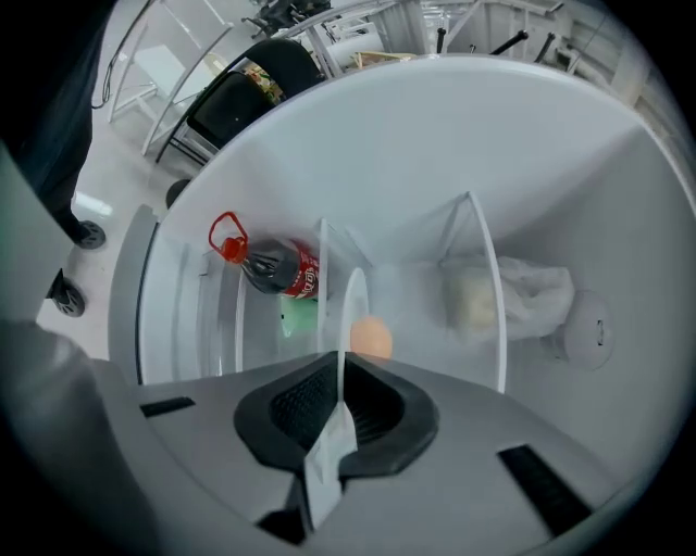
Roughly how far is the surface at (233, 167) from the surface at (228, 267) in the actual scene (m)?
Answer:
Around 0.193m, point to point.
Measure the straight-line distance from the surface at (474, 185) to the surface at (344, 186). Measure in m.
Answer:
Close to 0.159m.
Say the depth of the surface at (228, 267). Measure in m.
Answer:
Roughly 0.266m.
